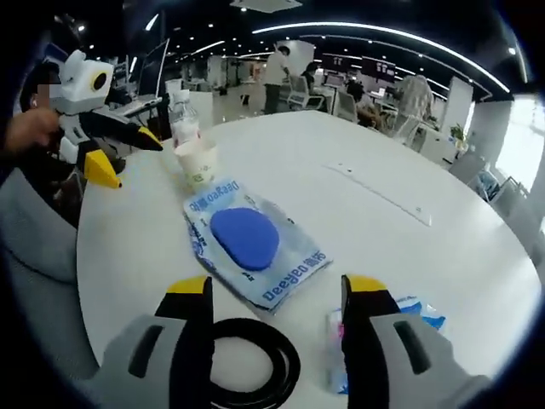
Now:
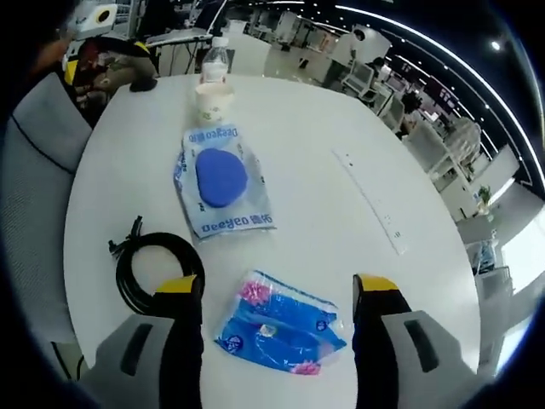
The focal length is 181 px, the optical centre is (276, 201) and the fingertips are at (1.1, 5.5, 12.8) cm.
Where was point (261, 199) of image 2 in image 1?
[302, 240]
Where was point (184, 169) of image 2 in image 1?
[203, 243]
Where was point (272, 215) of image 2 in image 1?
[321, 250]
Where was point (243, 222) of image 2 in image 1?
[302, 271]
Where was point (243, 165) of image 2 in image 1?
[263, 215]
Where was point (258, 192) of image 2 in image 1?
[294, 234]
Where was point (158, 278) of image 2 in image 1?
[245, 374]
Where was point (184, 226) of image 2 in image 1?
[240, 305]
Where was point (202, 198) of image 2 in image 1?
[241, 266]
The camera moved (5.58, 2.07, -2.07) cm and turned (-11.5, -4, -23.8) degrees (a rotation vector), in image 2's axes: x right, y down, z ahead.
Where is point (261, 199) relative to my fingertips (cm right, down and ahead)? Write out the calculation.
In image 1: (302, 240)
Lens distortion: small
With the camera's turn undone = (302, 240) rotated by (11.5, 4, 23.8) degrees = (303, 214)
Disparity in x = 303 - 261 = 42 px
Pixels from centre = 303 - 276 = 27 px
Depth = (focal length * move right - pixels from centre * move ahead) / disparity = (181 * 5.58 - 27 * (-2.07)) / 42 = (1009.98 - (-55.89)) / 42 = 1065.87 / 42 = 25.4 cm
Right of the camera = (x - centre x) * depth / focal length = (261 - 276) * 25.4 / 181 = -2.1 cm
Down from the camera = (y - centre y) * depth / focal length = (199 - 201) * 25.4 / 181 = -0.3 cm
From the fingertips = (right, down, depth) - fingertips = (-2.1, -0.3, 25.4) - (1.1, 5.5, 12.8) = (-3.2, -5.8, 12.6) cm
Between the fingers? no
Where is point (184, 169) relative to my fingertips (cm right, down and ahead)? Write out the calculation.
In image 1: (203, 243)
Lens distortion: too large to triangulate
Depth ≈ 24.8 cm
Right of the camera ≈ -14.1 cm
Down from the camera ≈ -4.9 cm
From the fingertips = (right, down, depth) - fingertips = (-14.1, -4.9, 24.8) - (1.1, 5.5, 12.8) = (-15.2, -10.4, 12.0) cm
Between the fingers? no
